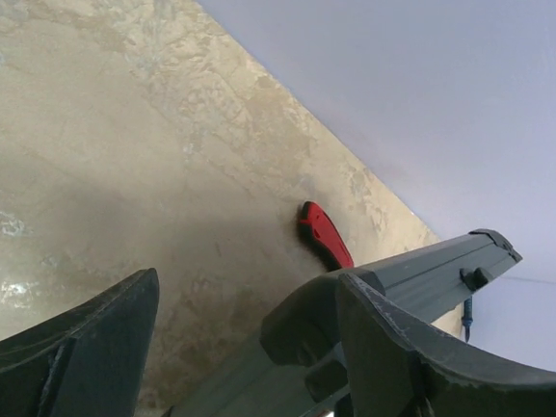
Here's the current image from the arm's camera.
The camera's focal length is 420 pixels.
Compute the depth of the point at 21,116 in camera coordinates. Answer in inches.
9.9 in.
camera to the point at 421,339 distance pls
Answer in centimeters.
8.6 cm.
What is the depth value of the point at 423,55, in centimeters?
35.6 cm.
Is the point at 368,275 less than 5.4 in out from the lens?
No.
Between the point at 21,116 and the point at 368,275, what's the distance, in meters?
0.227 m.
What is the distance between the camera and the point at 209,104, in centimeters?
36.7 cm.
